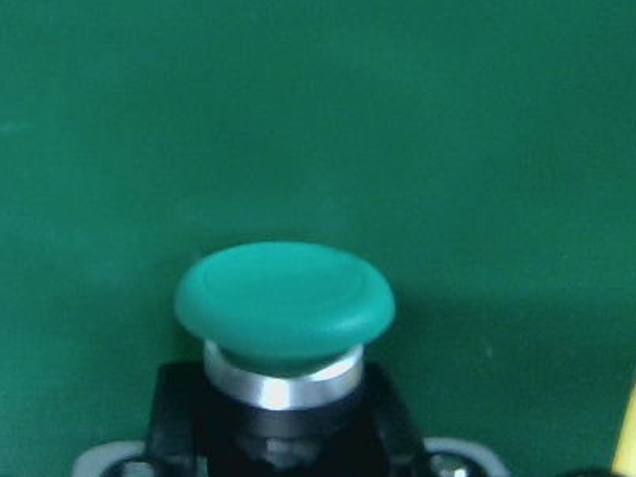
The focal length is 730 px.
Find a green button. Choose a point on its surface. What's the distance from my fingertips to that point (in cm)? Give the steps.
Where the fingertips would meet: pixel (273, 414), depth ≈ 16.0 cm
Green button: pixel (283, 306), depth ≈ 12.7 cm
Ahead = object depth - fingertip depth = 12.7 - 16.0 = -3.3 cm
Right of the fingertips ≈ 0.0 cm
Down from the fingertips ≈ -3.1 cm
Distance = √(ahead² + right² + down²) = √((-3.3)² + 0.0² + (-3.1)²) = 4.5 cm
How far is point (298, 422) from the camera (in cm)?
12.4
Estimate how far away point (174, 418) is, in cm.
12.2
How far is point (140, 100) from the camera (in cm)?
13.5
